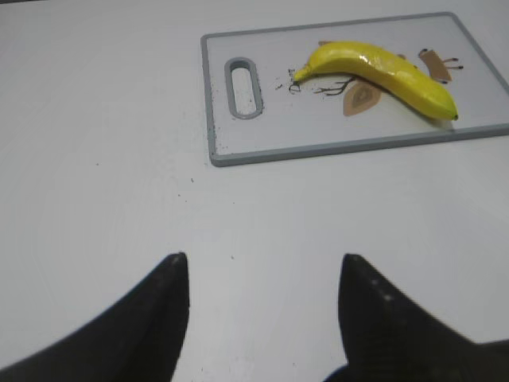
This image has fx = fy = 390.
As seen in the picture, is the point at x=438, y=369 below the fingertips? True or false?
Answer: true
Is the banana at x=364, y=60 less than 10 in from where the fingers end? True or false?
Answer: false
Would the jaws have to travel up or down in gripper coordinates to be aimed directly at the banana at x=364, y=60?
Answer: up
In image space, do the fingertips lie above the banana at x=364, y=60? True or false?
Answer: false
